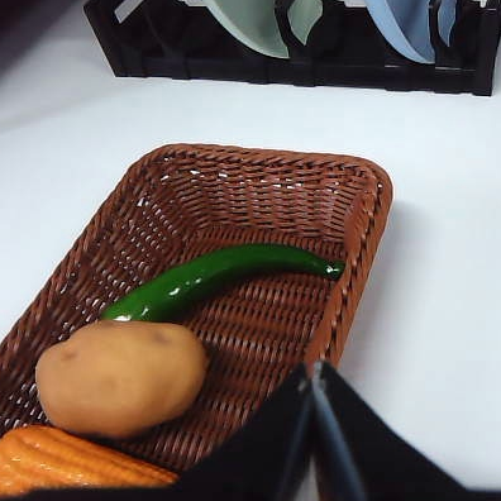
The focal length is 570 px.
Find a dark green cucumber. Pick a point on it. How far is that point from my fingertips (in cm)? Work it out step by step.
Where the fingertips would meet: pixel (313, 377), depth ≈ 13.4 cm
Dark green cucumber: pixel (215, 280), depth ≈ 37.6 cm
Forward = object depth - fingertip depth = 37.6 - 13.4 = 24.2 cm
Right of the fingertips ≈ -6.5 cm
Down from the fingertips ≈ -1.8 cm
Total distance = √(forward² + right² + down²) = √(24.2² + (-6.5)² + (-1.8)²) = 25.1 cm
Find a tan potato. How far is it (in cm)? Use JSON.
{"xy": [120, 377], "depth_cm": 29.9}
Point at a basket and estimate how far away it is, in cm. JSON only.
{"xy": [330, 187], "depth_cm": 39.6}
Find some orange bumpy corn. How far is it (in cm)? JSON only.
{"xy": [63, 461], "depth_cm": 29.1}
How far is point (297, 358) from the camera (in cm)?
35.7
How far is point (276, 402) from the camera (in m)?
0.107
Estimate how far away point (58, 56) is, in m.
0.705
